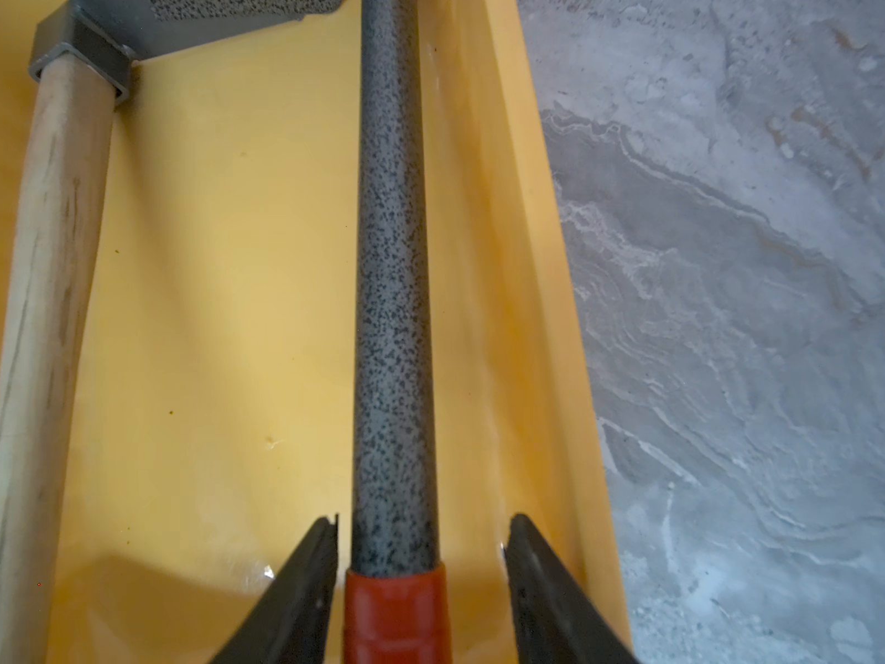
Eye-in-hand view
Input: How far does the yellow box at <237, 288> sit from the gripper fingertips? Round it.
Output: 0.13 m
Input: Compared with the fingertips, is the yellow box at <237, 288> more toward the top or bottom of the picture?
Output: top
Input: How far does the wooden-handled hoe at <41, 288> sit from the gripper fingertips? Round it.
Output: 0.16 m
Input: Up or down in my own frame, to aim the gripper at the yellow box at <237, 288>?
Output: up
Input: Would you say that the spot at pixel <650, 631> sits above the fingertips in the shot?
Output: no
